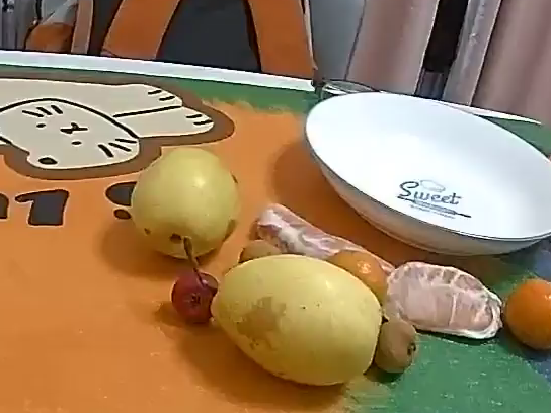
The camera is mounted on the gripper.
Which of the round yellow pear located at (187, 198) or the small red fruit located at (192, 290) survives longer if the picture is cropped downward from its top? the small red fruit
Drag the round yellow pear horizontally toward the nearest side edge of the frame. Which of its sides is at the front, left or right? left
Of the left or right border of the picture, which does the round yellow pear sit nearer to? left
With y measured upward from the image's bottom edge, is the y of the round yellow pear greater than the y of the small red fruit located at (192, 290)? yes
